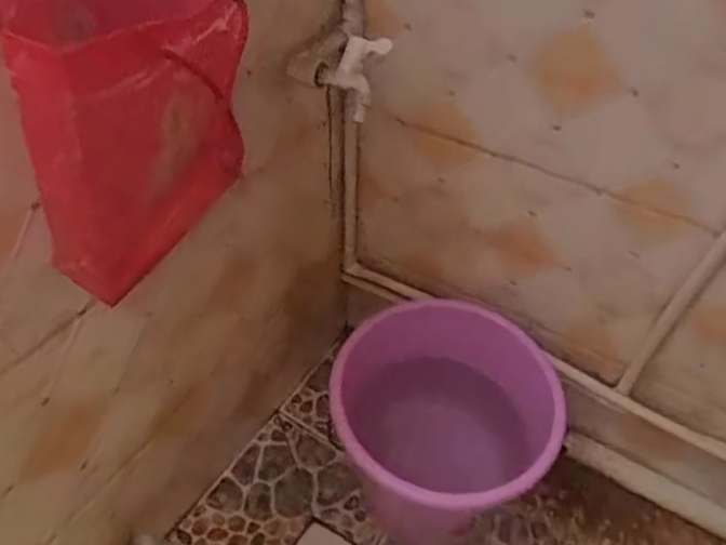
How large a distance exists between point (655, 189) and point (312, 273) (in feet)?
2.060

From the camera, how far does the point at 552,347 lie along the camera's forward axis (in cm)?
112.6

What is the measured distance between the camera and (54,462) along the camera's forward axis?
0.755 meters

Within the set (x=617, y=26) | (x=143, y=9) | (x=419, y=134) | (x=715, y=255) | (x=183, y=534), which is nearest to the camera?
(x=143, y=9)

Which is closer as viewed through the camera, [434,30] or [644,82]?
[644,82]

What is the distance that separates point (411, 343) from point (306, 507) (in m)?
0.358

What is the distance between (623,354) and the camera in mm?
1050

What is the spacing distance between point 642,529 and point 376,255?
696mm

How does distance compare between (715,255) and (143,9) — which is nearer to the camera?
(143,9)

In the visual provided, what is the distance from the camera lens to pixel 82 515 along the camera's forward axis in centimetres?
83.5

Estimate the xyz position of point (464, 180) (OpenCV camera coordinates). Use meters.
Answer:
(0.158, -0.144, 0.989)

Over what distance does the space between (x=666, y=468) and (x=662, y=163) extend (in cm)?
66.3

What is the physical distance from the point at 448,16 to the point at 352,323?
2.272ft

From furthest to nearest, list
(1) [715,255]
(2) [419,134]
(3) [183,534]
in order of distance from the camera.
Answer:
1. (3) [183,534]
2. (2) [419,134]
3. (1) [715,255]

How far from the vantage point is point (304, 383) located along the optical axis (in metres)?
1.330

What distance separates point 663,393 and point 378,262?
0.541 m

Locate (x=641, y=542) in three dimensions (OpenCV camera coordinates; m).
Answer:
(0.500, 0.485, 1.138)

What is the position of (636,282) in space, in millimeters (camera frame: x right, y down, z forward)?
(415, 16, 957)

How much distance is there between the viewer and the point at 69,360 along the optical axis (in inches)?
27.27

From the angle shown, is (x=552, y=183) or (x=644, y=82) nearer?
(x=644, y=82)

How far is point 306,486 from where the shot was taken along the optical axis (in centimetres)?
119.2

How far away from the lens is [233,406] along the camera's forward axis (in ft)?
4.192

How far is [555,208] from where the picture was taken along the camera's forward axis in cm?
93.8
